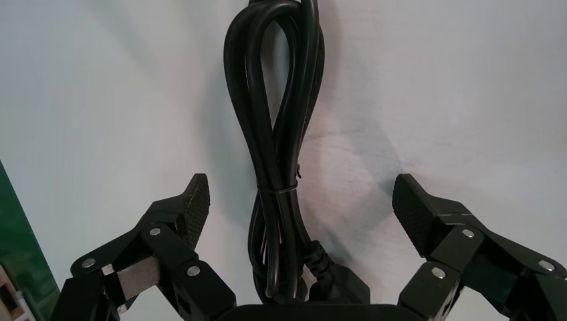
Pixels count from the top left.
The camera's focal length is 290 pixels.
camera-nearest of the spot at (505, 206) and the spot at (13, 144) ... the spot at (505, 206)
range the spot at (255, 38) to the spot at (505, 206) ... 14.1 cm
depth to the spot at (382, 276) ... 18.1 cm
straight-line distance the spot at (358, 265) to the spot at (382, 276) ... 1.6 cm
closer to camera (the spot at (196, 54) vs the spot at (255, 38)) ... the spot at (255, 38)
deeper object, the spot at (358, 265) vs the spot at (341, 151) ... the spot at (358, 265)
3D distance between the spot at (196, 54) and the spot at (13, 144) ... 22.8 cm
